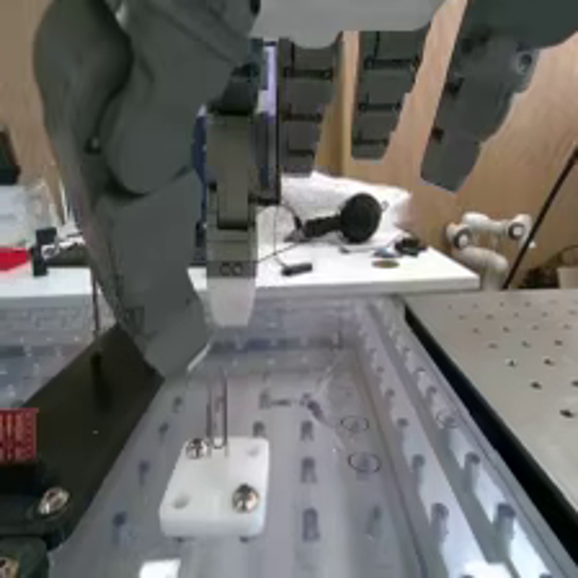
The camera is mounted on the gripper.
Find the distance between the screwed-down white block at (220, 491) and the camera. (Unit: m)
Looks like 0.136 m.
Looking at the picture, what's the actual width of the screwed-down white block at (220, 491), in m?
Close to 0.038 m.
